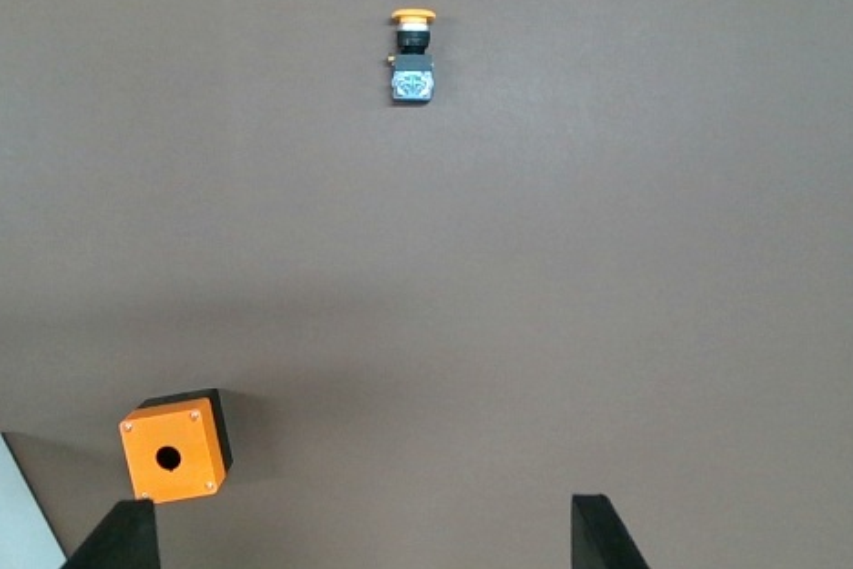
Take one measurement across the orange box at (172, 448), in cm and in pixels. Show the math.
Real span ~ 8.6 cm
Edges: (127, 458), (227, 438)
Apparent span = sqrt((227 - 127)**2 + (458 - 438)**2) = 102 px
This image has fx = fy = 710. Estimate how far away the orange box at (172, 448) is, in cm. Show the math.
Distance = focal length * real span / apparent span = 710 * 8.6 / 102 = 59.9 cm
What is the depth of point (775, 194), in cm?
65.1
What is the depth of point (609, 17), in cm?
63.0
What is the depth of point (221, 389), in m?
0.66
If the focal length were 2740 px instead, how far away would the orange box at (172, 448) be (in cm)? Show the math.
Distance = focal length * real span / apparent span = 2740 * 8.6 / 102 = 231.0 cm
